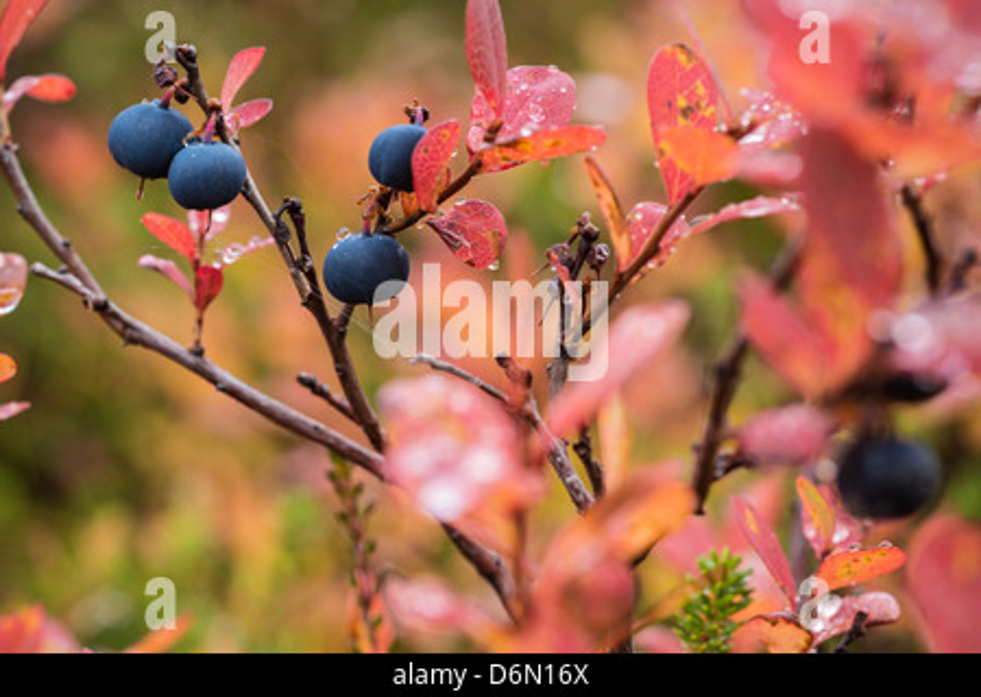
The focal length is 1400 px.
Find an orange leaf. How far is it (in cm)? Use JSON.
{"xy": [679, 107], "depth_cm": 13.9}
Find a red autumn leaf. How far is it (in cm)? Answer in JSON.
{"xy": [846, 229], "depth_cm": 11.2}
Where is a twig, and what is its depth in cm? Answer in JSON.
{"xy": [297, 268], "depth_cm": 15.4}
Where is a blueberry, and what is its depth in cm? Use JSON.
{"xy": [886, 478], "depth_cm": 12.5}
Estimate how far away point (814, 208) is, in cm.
11.2
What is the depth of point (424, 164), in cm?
14.6
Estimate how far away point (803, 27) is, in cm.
11.5
